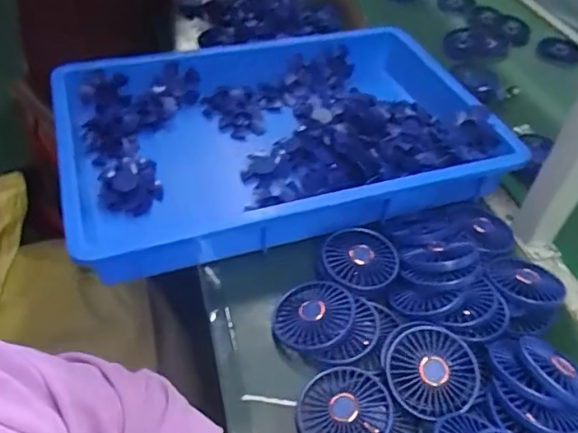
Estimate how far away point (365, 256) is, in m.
0.58
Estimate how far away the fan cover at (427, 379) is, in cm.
49.9
